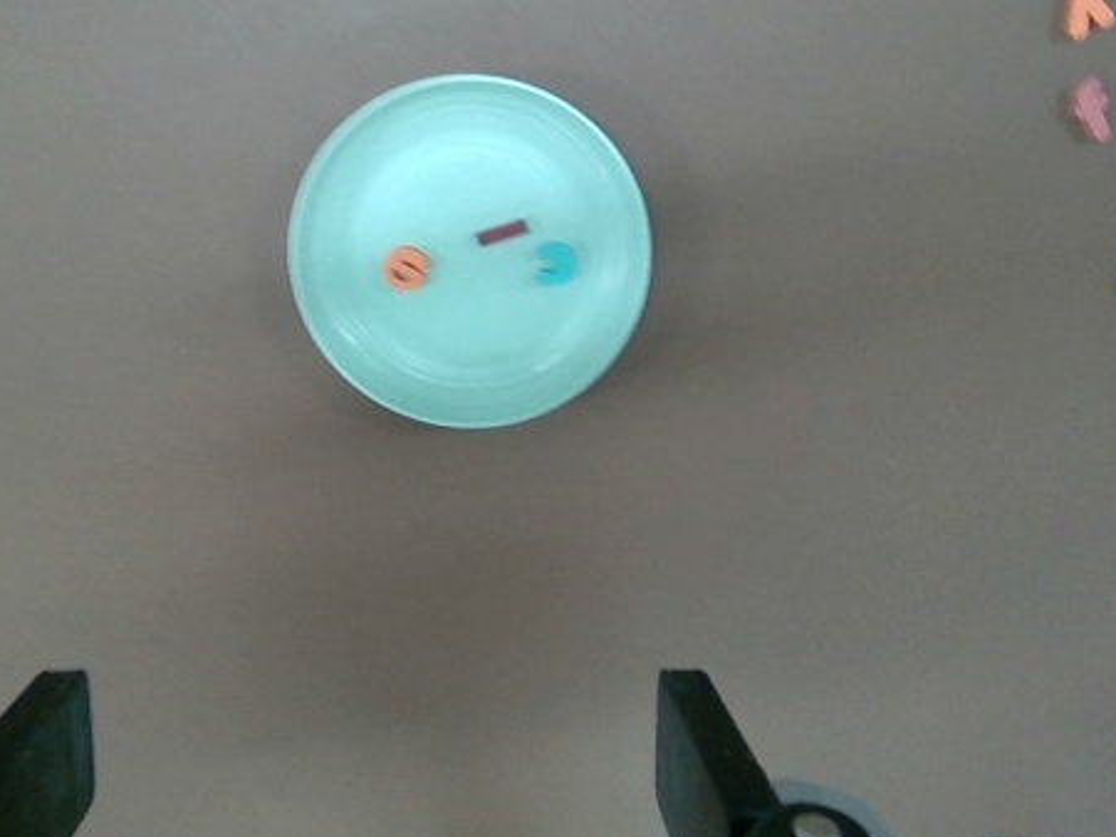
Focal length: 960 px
the green plate at x=471, y=169 measured width:
19.9 cm.
estimated depth of the green plate at x=471, y=169:
53.5 cm.
